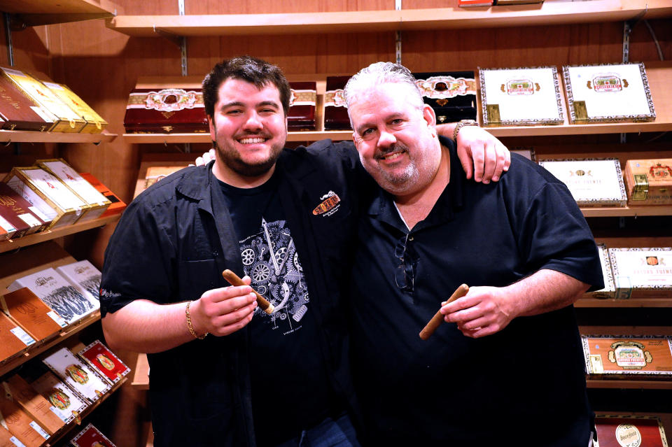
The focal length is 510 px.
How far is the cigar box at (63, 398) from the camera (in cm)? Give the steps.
Edge pixels: (37, 378), (78, 419)
Real span ≈ 27.8 cm
Apparent span = √((78 - 37)² + (419 - 378)²) = 58 px
Distance from the camera = focal length · real span / apparent span = 510 · 27.8 / 58 = 244.4 cm
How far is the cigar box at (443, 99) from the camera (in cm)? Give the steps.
Edge pixels: (416, 81), (476, 81)
Real span ≈ 32.9 cm
Apparent span = 476 - 416 = 60 px
Distance from the camera = focal length · real span / apparent span = 510 · 32.9 / 60 = 279.6 cm
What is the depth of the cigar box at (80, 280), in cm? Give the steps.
Edge pixels: (57, 267), (98, 304)
Real span ≈ 30.1 cm
Apparent span = √((98 - 57)² + (304 - 267)²) = 55 px
Distance from the camera = focal length · real span / apparent span = 510 · 30.1 / 55 = 279.1 cm
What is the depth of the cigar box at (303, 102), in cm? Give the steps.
Edge pixels: (303, 81), (301, 130)
Real span ≈ 26.9 cm
Apparent span = √((303 - 301)² + (130 - 81)²) = 49 px
Distance from the camera = focal length · real span / apparent span = 510 · 26.9 / 49 = 280.0 cm
